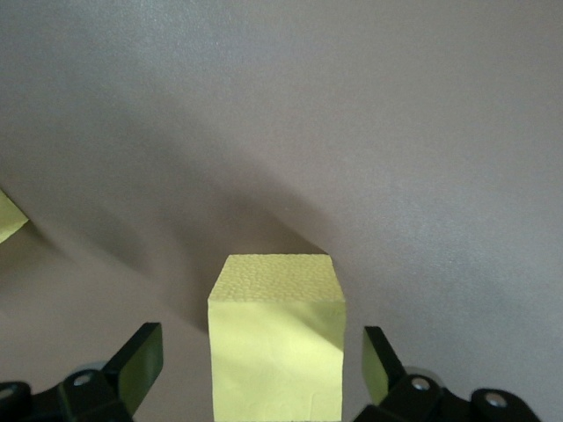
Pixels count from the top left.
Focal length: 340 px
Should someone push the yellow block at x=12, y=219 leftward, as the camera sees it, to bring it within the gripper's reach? no
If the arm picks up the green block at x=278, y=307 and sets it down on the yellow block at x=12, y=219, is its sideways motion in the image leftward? yes
